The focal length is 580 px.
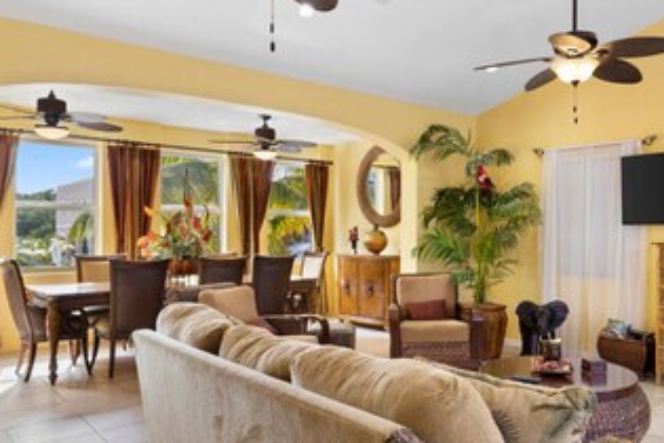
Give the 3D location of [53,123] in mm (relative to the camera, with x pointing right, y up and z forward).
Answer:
(-2197, 785, 5048)

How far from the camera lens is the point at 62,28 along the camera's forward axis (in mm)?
4320

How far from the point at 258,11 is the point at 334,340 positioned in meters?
2.58

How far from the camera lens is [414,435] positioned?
1.38 metres

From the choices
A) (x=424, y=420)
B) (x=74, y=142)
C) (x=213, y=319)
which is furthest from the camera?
(x=74, y=142)

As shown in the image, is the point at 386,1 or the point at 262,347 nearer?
the point at 262,347

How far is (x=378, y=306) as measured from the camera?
7551 mm

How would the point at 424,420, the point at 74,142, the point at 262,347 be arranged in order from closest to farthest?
the point at 424,420
the point at 262,347
the point at 74,142

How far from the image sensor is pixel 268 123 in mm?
7136

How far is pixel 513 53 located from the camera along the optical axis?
5.16m

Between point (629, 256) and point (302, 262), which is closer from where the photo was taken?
point (629, 256)

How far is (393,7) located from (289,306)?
3182 mm

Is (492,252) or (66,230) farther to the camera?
(66,230)

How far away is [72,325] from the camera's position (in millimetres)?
5256

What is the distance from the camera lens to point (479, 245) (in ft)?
19.8

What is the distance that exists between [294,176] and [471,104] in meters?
3.39

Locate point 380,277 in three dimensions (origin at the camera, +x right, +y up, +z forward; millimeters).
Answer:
(673, -734, 7524)

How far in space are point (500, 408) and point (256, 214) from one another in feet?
22.6

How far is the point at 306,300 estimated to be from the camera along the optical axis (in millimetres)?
6449

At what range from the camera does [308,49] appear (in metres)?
4.86

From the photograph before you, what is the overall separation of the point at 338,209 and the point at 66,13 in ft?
17.6

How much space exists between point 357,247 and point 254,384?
6.55m

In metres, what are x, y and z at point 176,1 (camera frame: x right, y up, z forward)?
(-0.99, 1.44, 4.01)
